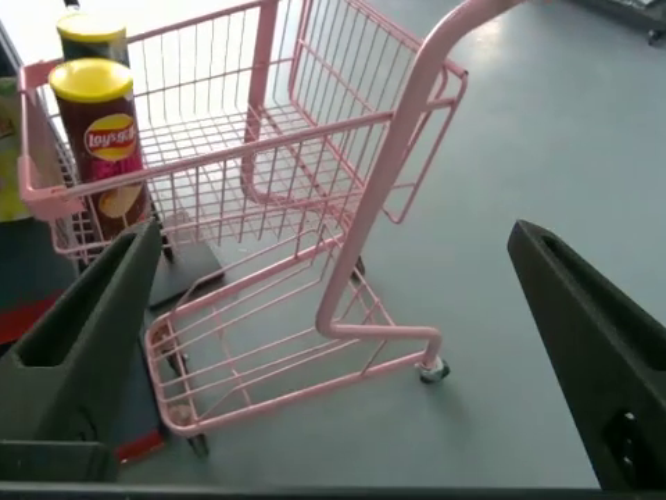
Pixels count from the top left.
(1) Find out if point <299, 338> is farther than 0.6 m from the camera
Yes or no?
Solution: Yes
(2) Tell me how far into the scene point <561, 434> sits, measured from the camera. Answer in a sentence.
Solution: Point <561, 434> lies at roughly 1.03 m from the camera.
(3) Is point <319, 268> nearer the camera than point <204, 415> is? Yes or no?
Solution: No
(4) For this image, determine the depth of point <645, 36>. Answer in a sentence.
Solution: The camera depth at point <645, 36> is 2.30 m.
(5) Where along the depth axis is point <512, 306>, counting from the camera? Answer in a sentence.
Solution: The z-distance from the camera to point <512, 306> is 1.25 m.
